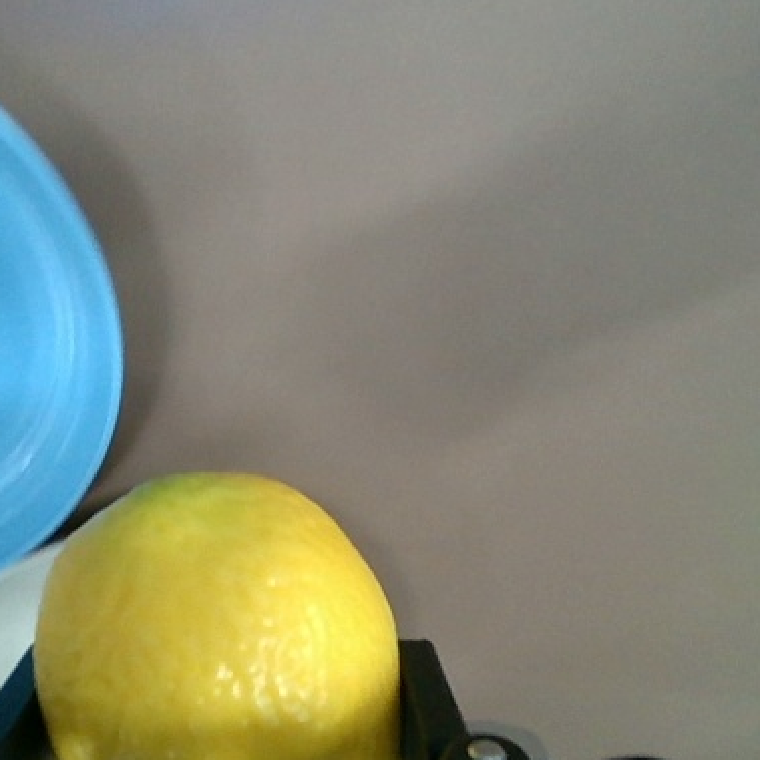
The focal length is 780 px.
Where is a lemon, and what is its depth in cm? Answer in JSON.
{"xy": [220, 662], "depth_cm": 12.2}
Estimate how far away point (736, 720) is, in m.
0.397
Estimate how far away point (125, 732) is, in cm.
12.0
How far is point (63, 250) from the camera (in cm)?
23.4
